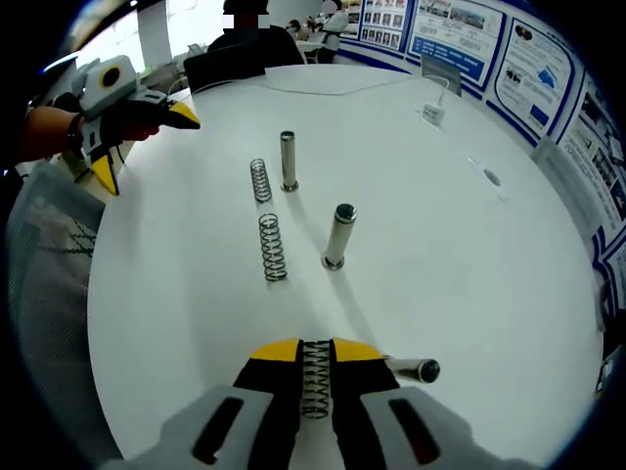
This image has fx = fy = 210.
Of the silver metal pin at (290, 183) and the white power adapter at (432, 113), the silver metal pin is taller.
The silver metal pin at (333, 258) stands 0.058 meters high.
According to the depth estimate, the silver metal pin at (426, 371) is 0.065 meters from the camera.
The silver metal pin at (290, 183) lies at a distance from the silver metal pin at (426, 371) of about 0.174 meters.
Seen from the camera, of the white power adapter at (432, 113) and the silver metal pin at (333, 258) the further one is the white power adapter.
